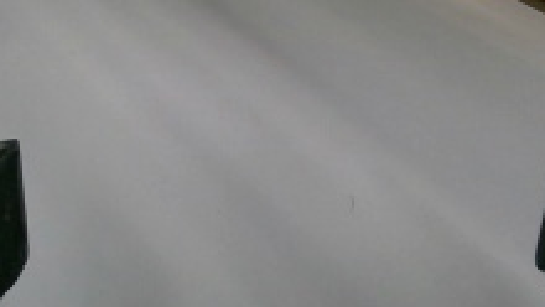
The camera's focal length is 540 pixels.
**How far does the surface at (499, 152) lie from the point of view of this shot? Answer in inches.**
7.6 in.

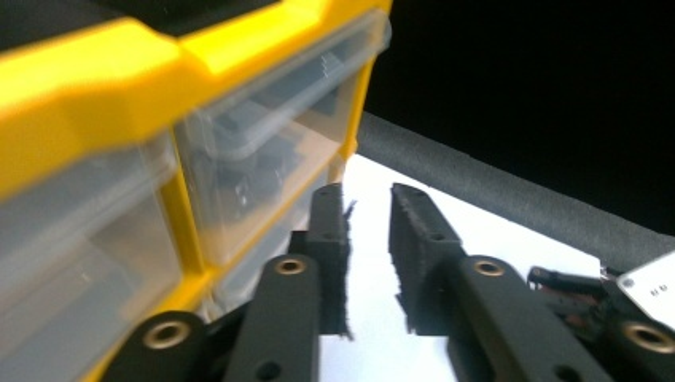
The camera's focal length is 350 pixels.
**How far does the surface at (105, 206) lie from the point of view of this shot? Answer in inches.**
2.9 in.

